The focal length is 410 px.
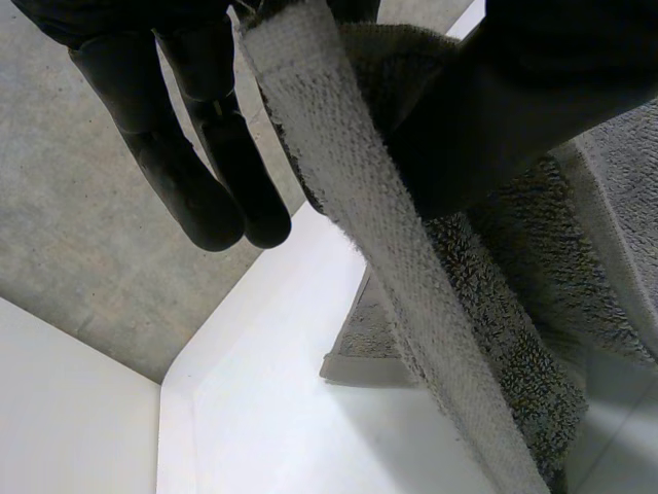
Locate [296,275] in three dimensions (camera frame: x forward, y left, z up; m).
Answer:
(0.482, 0.040, -0.030)

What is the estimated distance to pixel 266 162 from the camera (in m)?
0.623

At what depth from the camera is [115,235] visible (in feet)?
1.862

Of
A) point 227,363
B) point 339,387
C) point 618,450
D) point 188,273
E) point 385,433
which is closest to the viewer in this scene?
point 618,450

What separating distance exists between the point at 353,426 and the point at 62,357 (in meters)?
0.425

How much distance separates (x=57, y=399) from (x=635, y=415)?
501 millimetres

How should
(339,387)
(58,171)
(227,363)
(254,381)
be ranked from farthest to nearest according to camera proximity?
(58,171), (227,363), (254,381), (339,387)

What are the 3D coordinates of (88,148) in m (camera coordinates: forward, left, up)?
(0.534, 0.322, 0.136)

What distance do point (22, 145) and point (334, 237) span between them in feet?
1.360

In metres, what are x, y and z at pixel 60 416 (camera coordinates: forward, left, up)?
(0.410, 0.277, -0.170)

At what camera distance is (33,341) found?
0.486 meters

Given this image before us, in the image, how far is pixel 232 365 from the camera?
0.446 meters

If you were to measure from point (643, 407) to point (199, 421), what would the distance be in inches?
15.50

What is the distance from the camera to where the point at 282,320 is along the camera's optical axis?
0.430 metres

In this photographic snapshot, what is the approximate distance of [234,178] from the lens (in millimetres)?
140

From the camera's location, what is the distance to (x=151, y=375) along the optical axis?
62.1 cm

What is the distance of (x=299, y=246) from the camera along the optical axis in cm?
53.7

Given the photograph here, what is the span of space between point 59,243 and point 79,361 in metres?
0.162

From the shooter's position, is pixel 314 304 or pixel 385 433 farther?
pixel 314 304

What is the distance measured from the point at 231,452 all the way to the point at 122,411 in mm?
230

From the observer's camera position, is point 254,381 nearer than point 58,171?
Yes

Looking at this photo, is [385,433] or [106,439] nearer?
[385,433]

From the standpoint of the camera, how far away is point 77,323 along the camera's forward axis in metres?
0.573
